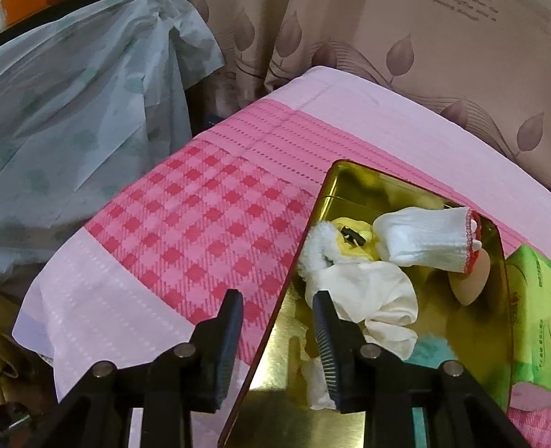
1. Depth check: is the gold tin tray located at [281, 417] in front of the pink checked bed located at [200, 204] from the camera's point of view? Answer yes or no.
Yes.
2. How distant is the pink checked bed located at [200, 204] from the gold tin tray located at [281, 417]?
18.5 cm.
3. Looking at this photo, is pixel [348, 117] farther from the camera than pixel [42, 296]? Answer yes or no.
Yes.
